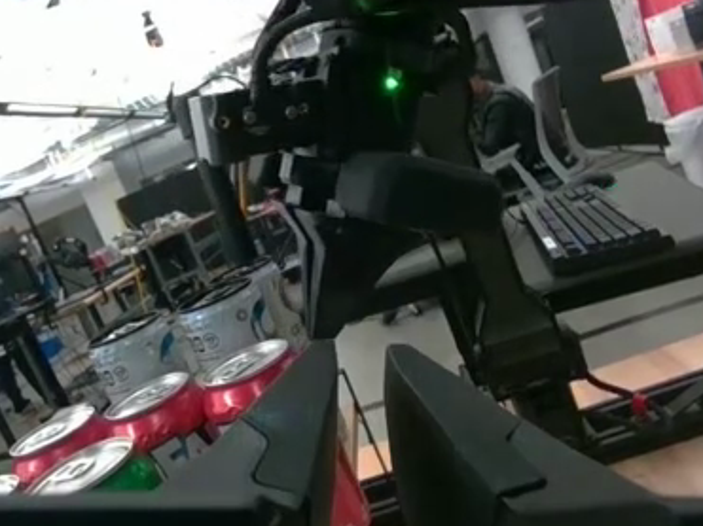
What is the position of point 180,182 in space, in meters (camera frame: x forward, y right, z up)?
(5.042, -1.433, 0.675)

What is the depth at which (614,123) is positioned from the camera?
468.1 centimetres

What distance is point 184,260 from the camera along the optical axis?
508.1 centimetres

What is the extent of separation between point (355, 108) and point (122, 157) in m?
5.011

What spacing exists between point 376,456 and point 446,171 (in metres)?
0.546

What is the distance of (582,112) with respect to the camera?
4.826m

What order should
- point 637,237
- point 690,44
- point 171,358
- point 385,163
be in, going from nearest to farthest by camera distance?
1. point 385,163
2. point 171,358
3. point 637,237
4. point 690,44

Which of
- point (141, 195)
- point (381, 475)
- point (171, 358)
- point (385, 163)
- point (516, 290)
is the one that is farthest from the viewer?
point (141, 195)

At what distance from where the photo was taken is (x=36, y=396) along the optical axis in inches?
148.58

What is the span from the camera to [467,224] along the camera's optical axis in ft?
0.799

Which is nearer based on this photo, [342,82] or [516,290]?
[342,82]

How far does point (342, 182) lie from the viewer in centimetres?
25.5

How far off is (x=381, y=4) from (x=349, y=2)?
2.4 cm

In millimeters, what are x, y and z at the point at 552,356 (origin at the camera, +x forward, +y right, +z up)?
(562, 178, -84)

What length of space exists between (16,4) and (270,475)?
168.85 inches

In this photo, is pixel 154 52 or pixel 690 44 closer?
pixel 690 44

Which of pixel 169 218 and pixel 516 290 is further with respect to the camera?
pixel 169 218

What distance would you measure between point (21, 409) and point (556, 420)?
157.48 inches

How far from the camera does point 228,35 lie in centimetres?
443.8

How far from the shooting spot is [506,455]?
67 mm

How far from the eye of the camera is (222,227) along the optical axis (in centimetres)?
108.0

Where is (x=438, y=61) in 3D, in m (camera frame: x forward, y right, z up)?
(0.299, 0.041, 0.097)

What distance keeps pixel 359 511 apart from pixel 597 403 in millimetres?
363
